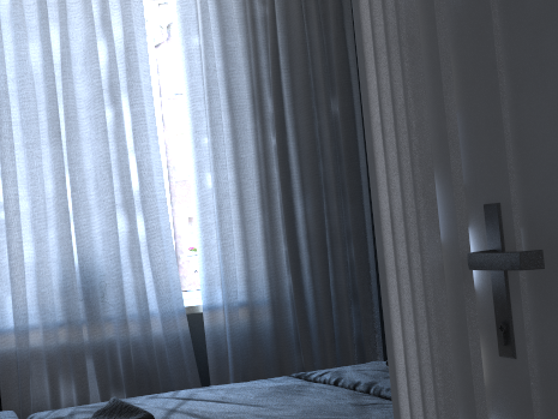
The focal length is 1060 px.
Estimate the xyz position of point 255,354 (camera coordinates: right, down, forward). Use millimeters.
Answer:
(-121, 719, 5286)

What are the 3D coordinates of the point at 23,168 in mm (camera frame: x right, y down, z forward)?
(-1211, -193, 4972)

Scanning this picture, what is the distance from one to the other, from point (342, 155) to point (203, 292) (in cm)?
102

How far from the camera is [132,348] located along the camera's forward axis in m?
5.06

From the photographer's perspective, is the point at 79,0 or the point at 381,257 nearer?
the point at 381,257

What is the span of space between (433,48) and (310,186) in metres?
3.86

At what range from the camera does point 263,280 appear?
5.34m

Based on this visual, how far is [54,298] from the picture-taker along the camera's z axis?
4.98m

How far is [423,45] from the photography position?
158 cm

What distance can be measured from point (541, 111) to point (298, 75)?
4.11 m

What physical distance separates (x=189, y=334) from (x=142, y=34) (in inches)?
58.7

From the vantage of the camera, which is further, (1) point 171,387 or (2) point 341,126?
(2) point 341,126

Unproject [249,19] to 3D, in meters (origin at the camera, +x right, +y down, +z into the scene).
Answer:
(-0.15, -0.96, 5.35)

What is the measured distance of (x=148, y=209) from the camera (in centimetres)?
509

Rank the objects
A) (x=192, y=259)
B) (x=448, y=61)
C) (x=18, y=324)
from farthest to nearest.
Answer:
(x=192, y=259)
(x=18, y=324)
(x=448, y=61)

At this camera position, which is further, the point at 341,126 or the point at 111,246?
the point at 341,126

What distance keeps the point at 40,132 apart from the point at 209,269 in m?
1.06

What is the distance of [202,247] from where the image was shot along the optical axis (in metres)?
5.24

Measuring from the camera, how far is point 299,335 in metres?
5.36

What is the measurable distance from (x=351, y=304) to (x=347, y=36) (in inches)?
54.5

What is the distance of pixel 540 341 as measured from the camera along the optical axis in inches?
55.6

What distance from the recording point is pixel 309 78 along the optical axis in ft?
17.8

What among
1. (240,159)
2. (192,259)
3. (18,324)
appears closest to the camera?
(18,324)
